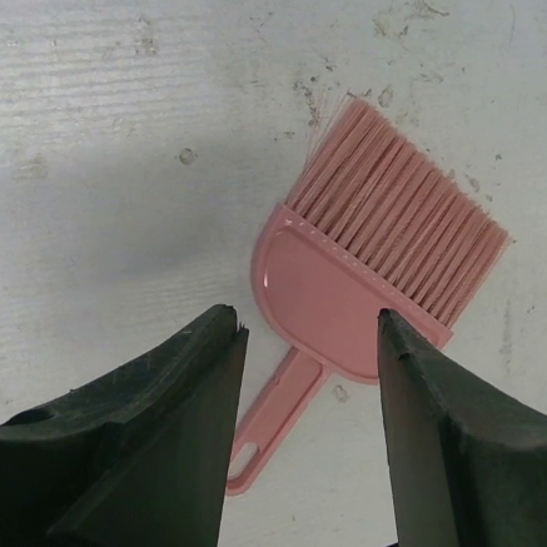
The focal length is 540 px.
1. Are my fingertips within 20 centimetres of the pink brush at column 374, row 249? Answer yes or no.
Yes.
